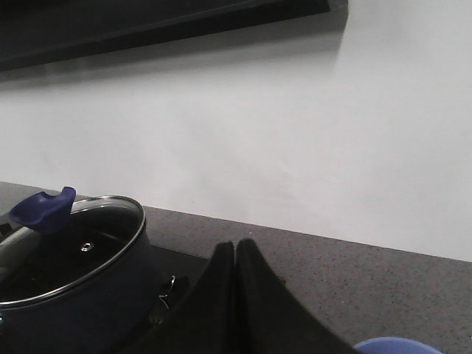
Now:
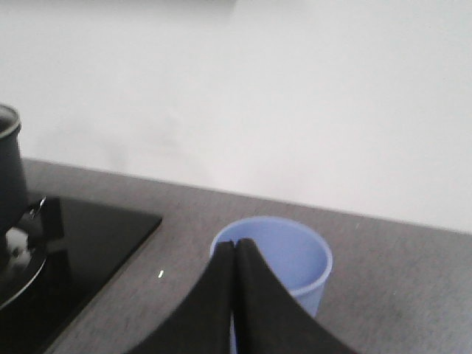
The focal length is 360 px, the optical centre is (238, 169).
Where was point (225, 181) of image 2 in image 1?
[349, 230]
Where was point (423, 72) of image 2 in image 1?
out of view
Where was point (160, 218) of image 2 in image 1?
[284, 280]
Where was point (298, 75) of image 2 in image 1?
[425, 115]
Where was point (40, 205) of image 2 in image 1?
[172, 283]
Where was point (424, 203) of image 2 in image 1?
out of view
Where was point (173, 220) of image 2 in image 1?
[297, 283]
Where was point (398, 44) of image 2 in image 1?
out of view
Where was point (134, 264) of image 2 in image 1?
hidden
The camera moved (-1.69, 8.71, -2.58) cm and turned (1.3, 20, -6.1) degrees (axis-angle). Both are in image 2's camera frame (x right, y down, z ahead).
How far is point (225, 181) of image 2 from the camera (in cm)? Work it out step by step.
Same point in image 1: (349, 230)
Lens distortion: small
With the camera's turn undone = (349, 230) rotated by (-1.3, -20, 6.1) degrees = (213, 240)
Shift in y = 240 - 181 = 59 px
Pixels from centre = 240 - 169 = 71 px
Depth = (focal length · move down - pixels from centre · move ahead) / shift = (360 · 8.71 - 71 · (-2.58)) / 59 = (3135.6 - (-183.18)) / 59 = 3318.78 / 59 = 56.3 cm
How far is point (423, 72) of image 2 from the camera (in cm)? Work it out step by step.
Same point in image 1: out of view, so can't triangulate
Depth by eye ≈ 42.7 cm
